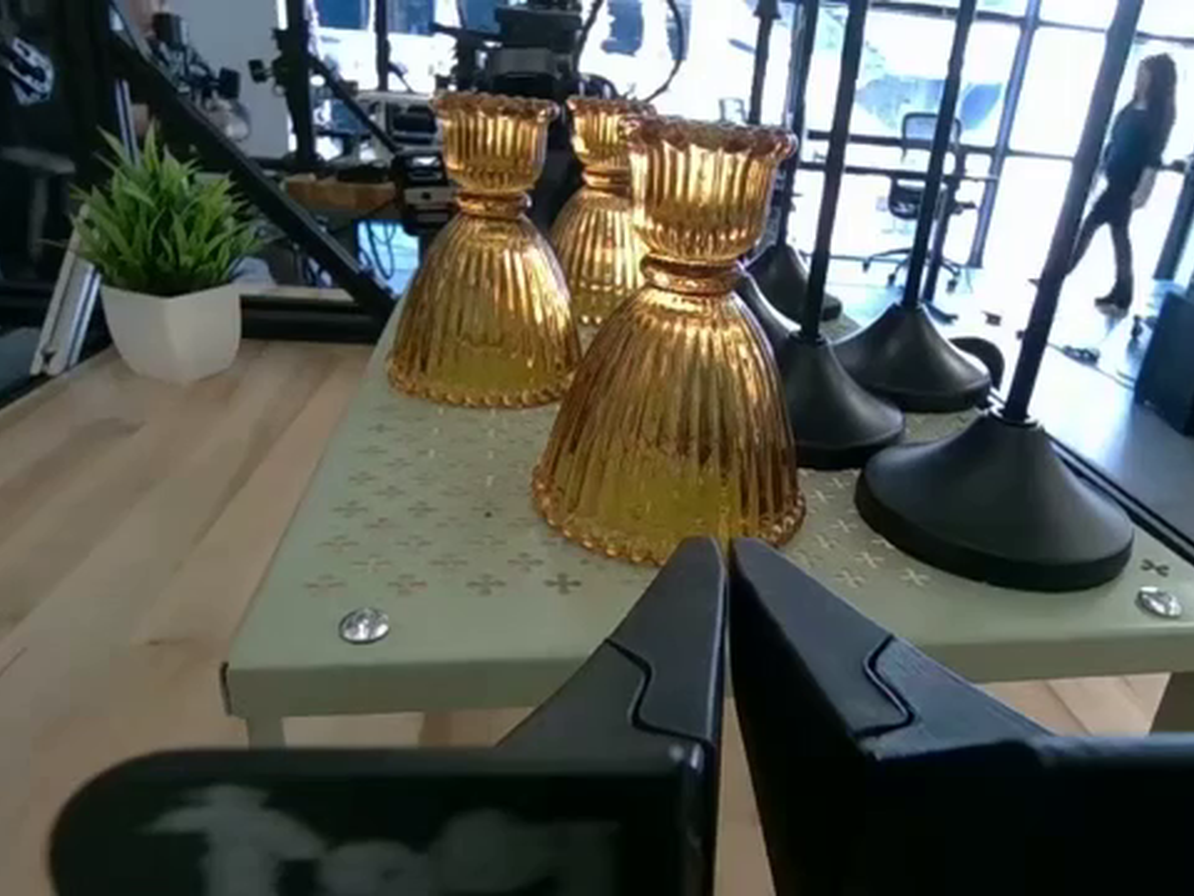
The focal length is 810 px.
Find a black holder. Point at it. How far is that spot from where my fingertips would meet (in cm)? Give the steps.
Where the fingertips would meet: at (740, 581), depth: about 10.9 cm
Black holder: at (973, 499), depth: about 19.3 cm
Ahead = object depth - fingertip depth = 19.3 - 10.9 = 8.4 cm
Right of the fingertips: about 6.4 cm
Down from the fingertips: about -0.5 cm
Straight-line distance = sqrt(ahead^2 + right^2 + down^2) = sqrt(8.4^2 + 6.4^2 + (-0.5)^2) = 10.6 cm
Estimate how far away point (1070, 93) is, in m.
3.90
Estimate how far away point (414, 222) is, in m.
0.56
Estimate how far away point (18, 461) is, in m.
0.48
